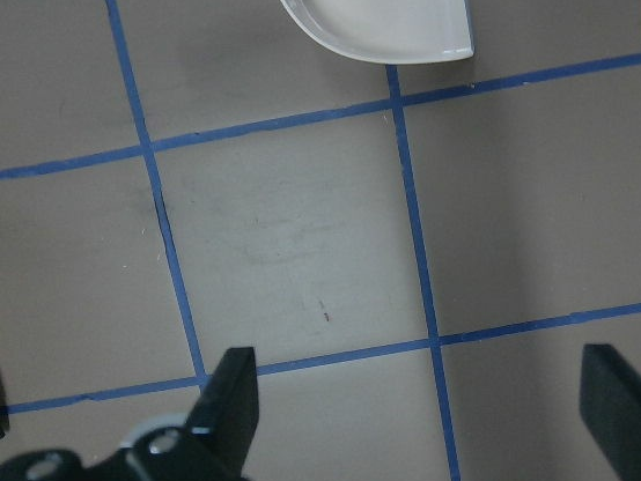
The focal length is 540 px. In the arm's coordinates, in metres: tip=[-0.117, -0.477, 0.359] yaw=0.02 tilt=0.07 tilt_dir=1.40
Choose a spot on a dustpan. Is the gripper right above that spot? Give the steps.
Dustpan: at (384, 2)
Where the gripper would land: (395, 205)
Error right in the picture ≈ -0.008 m
Error up in the picture ≈ 0.182 m
Picture right, in the arm's axes = (cos(yaw), sin(yaw)) = (cos(0.02), sin(0.02)) = (1.000, 0.020)
Picture up, in the arm's axes = (-sin(yaw), cos(yaw)) = (-0.020, 1.000)
Move = error right × picture right + error up × picture up = -0.008 × (1.000, 0.020) + 0.182 × (-0.020, 1.000) = (-0.012, 0.182) m
New position = tip + move = (-0.117, -0.477) + (-0.012, 0.182) = (-0.129, -0.295) m
Distance to move = √((-0.012)² + 0.182²) = 0.182 m
Lined up (within 0.02 m)? 0.182 ≥ 0.02, so no
